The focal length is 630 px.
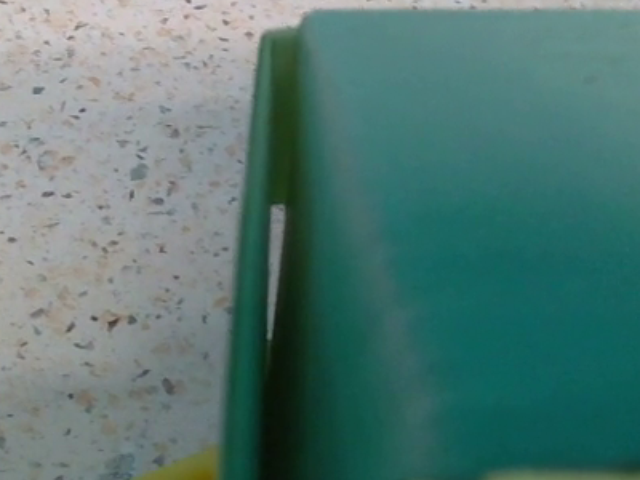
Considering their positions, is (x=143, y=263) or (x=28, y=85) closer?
(x=143, y=263)

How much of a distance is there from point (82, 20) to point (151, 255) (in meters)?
0.079

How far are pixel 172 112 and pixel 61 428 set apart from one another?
0.083m

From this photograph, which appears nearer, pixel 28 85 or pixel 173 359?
pixel 173 359

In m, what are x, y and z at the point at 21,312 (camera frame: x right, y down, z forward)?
(-0.065, 0.016, 0.130)

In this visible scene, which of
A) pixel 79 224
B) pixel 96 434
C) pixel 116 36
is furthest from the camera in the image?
pixel 116 36

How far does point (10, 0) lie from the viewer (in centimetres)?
17.3

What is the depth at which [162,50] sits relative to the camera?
0.170 m

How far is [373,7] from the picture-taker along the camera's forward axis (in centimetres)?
18.4

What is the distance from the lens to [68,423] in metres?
0.120

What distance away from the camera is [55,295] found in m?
0.133

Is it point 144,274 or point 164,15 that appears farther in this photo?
point 164,15

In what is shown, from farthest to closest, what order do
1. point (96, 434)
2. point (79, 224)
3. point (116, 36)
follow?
point (116, 36) → point (79, 224) → point (96, 434)

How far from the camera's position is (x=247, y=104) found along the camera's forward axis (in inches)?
6.42

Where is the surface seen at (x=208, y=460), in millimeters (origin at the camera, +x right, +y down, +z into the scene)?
(-15, 30, 82)

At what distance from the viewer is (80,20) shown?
0.172 m

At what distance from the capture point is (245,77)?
16.7 centimetres

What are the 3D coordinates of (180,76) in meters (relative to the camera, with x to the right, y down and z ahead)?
(-0.038, -0.044, 0.166)

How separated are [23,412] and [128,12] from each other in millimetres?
115

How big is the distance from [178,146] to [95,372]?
6.0 centimetres

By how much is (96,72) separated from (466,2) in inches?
4.30

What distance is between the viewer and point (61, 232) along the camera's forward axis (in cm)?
14.0
